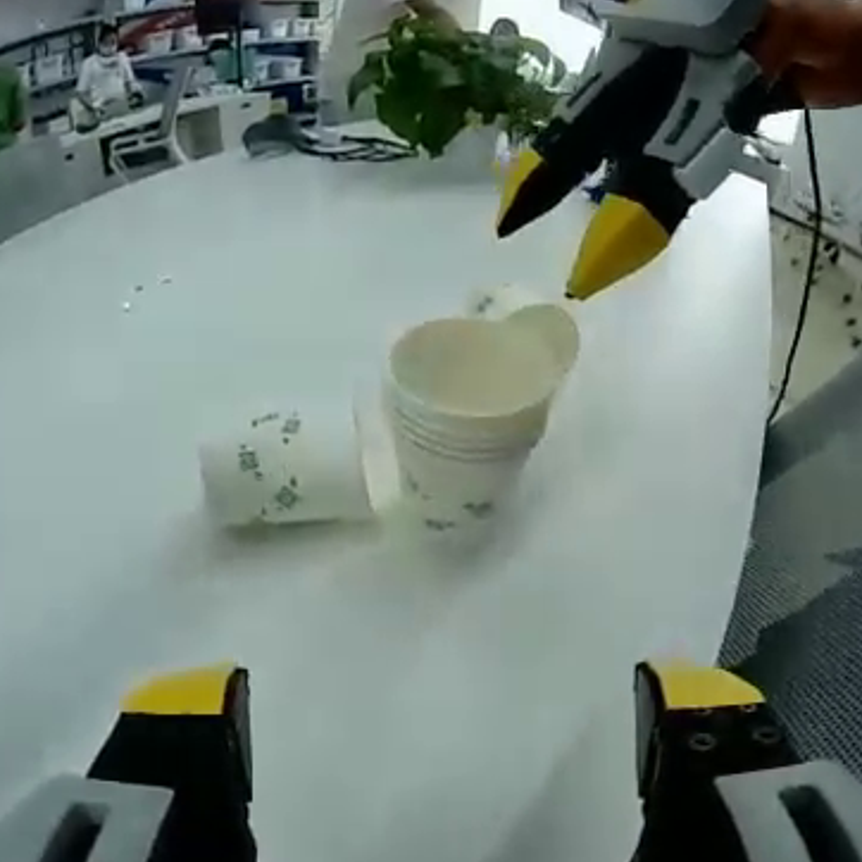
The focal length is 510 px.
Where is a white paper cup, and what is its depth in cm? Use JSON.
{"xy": [289, 467], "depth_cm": 24.0}
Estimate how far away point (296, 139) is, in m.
0.952
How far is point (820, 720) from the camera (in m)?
0.219
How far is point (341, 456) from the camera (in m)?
0.243
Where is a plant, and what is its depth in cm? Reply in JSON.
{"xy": [441, 79], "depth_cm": 63.5}
